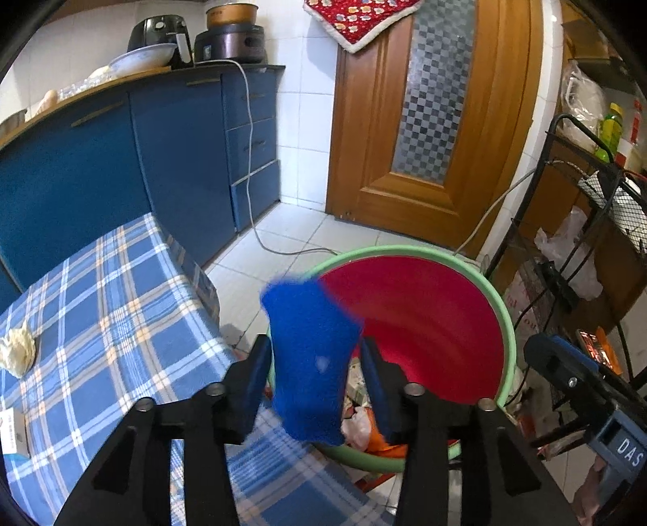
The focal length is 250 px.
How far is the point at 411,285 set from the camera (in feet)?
1.034

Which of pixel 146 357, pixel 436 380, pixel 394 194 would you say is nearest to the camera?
pixel 146 357

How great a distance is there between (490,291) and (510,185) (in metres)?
1.013

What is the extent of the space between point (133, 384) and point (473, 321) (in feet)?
1.143

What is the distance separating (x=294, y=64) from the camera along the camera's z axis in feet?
2.750

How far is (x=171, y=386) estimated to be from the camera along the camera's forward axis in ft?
0.467

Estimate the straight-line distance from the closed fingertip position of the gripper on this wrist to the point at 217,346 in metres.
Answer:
0.085

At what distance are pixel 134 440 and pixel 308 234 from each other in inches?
47.03

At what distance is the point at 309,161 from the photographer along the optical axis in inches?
46.87

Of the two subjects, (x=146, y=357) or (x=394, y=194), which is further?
(x=394, y=194)

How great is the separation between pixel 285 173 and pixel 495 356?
1.302 m

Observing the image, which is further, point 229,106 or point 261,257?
point 261,257

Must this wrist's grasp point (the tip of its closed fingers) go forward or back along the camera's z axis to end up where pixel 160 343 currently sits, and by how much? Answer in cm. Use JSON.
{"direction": "forward", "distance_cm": 3.5}

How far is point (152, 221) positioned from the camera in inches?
11.29

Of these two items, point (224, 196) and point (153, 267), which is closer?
point (153, 267)

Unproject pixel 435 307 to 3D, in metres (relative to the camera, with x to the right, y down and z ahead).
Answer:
(0.159, 0.041, 0.311)

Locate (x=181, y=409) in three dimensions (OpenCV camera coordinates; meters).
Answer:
(-0.047, 0.046, 0.068)

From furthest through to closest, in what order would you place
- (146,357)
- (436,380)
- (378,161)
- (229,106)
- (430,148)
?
(378,161) > (430,148) > (229,106) > (436,380) > (146,357)

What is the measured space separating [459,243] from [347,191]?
24.86 inches

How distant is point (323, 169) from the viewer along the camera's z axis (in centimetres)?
119.9

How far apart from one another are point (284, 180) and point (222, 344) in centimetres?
128.2

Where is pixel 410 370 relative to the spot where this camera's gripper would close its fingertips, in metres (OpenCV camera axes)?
(0.167, 0.134, 0.274)

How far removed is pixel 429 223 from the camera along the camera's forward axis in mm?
1119

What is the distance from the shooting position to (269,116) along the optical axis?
99.7cm

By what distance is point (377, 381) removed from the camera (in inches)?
3.37

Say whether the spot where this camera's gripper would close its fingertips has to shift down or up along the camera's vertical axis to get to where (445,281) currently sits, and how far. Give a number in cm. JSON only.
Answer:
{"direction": "up", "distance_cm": 2.9}

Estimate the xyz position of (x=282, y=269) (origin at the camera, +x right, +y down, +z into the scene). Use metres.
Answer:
(-0.148, -0.029, 1.036)
